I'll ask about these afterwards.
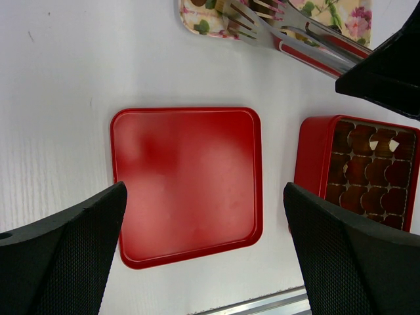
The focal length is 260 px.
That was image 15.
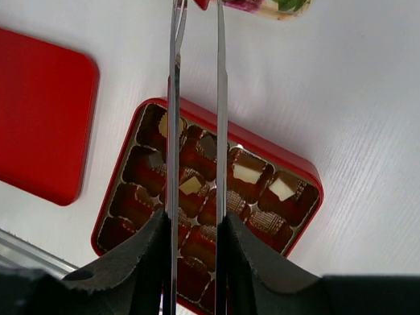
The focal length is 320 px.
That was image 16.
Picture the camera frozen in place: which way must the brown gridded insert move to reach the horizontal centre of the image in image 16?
right
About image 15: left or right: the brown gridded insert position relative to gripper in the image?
right
